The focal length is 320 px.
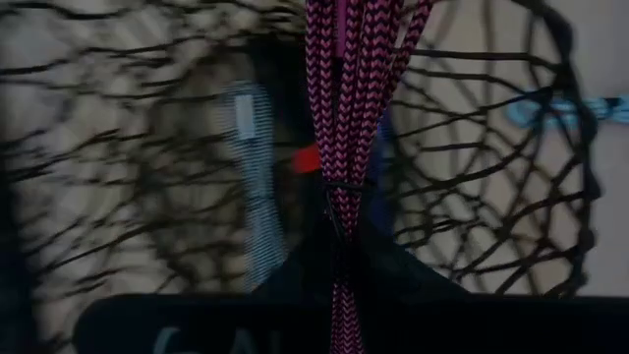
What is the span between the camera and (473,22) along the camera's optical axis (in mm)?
225

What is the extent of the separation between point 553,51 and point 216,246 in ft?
0.93

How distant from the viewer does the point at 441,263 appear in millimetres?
238

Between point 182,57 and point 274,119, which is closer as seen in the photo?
point 274,119

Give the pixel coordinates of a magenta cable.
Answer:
(343, 147)

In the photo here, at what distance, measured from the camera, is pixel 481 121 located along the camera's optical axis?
22.9cm

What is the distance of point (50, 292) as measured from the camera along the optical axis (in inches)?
10.08

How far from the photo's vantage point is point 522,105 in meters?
0.23

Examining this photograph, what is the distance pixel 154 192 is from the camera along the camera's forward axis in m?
0.24

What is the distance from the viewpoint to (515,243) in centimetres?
23.4

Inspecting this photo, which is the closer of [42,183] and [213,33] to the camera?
[213,33]

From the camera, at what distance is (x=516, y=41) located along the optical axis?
0.734 ft

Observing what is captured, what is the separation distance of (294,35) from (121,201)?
18.1 cm

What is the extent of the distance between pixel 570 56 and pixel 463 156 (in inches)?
3.98

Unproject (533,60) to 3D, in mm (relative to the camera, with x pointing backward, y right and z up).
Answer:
(-224, 154, 85)

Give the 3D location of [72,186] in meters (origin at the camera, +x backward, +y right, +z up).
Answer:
(-0.250, -0.194, -0.005)
